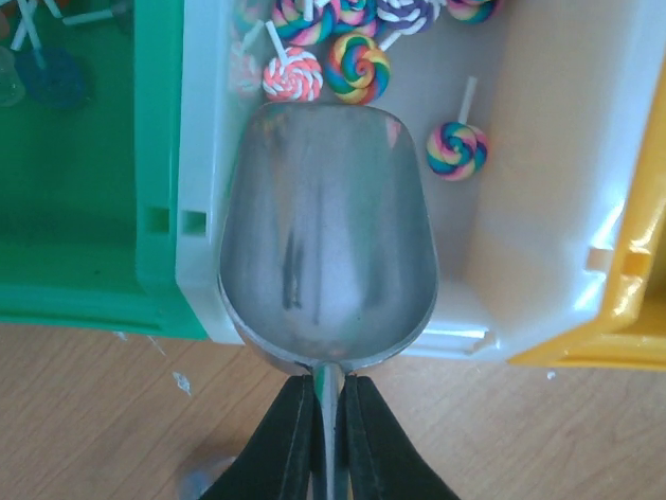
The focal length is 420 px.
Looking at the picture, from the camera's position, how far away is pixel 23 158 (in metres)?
0.173

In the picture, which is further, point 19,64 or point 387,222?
point 19,64

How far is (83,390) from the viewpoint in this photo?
199 millimetres

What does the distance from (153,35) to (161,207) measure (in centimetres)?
4.1

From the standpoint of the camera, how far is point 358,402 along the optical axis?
0.246 ft

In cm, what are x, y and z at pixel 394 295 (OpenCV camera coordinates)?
(1.7, 1.2, 11.3)

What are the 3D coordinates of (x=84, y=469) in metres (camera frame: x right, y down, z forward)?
(-0.128, 0.113, 0.209)

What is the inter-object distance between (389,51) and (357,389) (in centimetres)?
14.0

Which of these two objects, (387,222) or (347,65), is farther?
(347,65)

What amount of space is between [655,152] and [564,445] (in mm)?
178

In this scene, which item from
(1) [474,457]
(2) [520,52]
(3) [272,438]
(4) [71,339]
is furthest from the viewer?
(1) [474,457]

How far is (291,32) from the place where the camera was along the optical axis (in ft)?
0.524

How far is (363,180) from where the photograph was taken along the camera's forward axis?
0.422 ft

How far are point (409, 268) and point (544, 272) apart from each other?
0.154 feet

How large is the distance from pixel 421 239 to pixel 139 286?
101 mm

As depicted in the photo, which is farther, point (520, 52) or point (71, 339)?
point (71, 339)

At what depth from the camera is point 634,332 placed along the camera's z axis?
0.518ft

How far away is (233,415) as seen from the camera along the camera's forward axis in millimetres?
207

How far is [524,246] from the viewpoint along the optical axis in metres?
0.142

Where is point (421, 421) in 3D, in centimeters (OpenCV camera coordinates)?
(4.6, 8.8, 21.3)

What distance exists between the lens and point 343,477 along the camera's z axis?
0.075m

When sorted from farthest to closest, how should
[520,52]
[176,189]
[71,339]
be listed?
1. [71,339]
2. [520,52]
3. [176,189]

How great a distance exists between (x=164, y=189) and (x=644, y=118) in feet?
0.408
